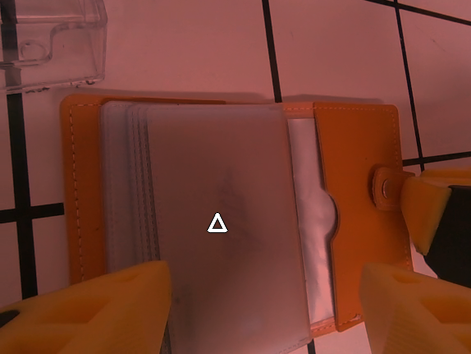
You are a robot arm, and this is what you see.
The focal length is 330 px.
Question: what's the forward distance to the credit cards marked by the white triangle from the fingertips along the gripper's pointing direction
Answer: About 0.026 meters along the axis.

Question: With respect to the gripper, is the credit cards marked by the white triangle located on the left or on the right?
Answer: I'm going with left.

